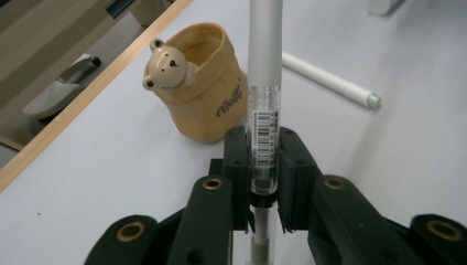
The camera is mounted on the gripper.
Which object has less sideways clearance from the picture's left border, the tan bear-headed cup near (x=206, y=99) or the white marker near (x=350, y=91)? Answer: the tan bear-headed cup
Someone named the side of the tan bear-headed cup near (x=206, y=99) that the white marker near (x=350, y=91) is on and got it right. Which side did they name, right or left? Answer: right
